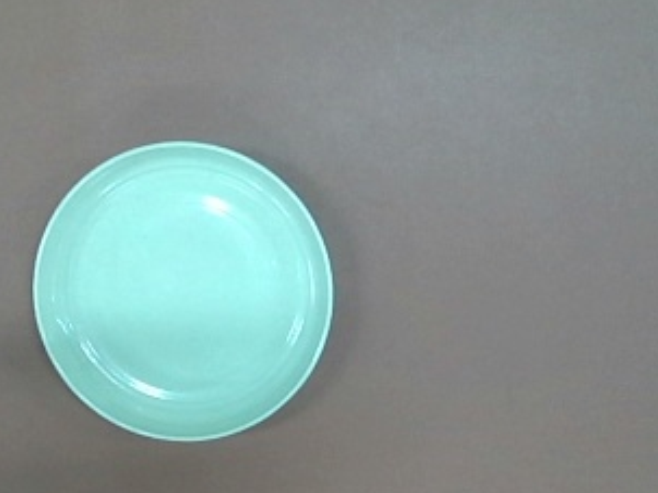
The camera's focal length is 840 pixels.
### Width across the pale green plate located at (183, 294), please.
0.199m

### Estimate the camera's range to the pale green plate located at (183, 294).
0.575m

